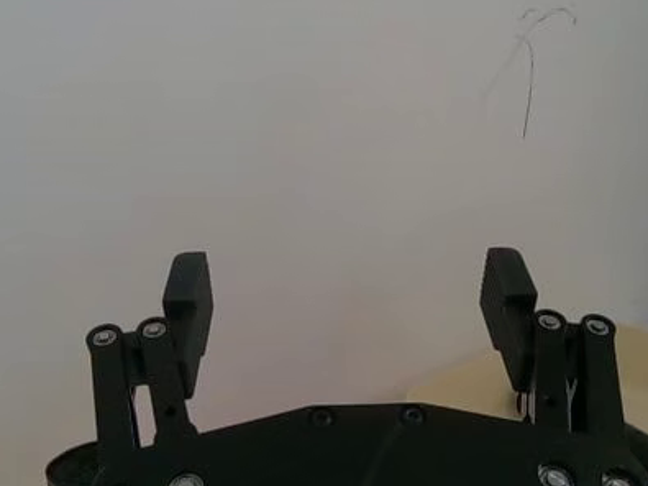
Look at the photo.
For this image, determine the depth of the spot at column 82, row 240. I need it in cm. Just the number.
44.2

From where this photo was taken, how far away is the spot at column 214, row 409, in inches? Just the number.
21.2

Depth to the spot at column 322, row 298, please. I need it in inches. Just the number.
22.4

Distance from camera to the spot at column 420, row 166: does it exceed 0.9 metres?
No

